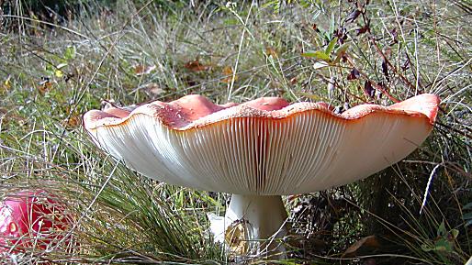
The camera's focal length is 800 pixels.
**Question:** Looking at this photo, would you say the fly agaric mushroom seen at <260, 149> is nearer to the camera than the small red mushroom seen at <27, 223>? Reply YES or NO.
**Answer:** YES.

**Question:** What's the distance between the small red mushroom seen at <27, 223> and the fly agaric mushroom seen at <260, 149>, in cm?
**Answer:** About 15.0 centimetres.

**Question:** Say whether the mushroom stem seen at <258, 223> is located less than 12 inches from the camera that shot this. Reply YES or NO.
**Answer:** NO.

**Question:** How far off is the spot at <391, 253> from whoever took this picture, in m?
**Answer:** Its depth is about 0.436 metres.

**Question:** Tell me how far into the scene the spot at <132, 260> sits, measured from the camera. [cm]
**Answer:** 40.4 centimetres from the camera.

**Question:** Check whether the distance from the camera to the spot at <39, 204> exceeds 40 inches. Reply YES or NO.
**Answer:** NO.

